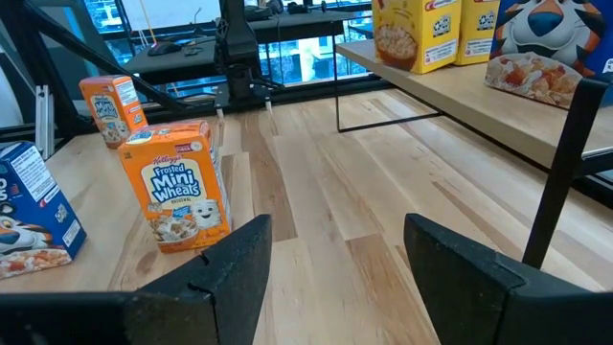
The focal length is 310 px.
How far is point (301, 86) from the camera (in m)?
0.766
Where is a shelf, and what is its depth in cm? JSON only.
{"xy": [479, 91], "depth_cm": 22.3}
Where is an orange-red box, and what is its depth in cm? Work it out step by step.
Position in the image: (177, 195)
Edges: (160, 125), (195, 247)
Apparent size = sqrt((195 - 160)^2 + (247 - 125)^2) = 127 px
True size ≈ 12.7 cm
Depth = focal length * true size / apparent size = 310 * 12.7 / 127 = 31.0 cm
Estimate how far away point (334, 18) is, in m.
1.055
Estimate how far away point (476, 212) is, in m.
0.336
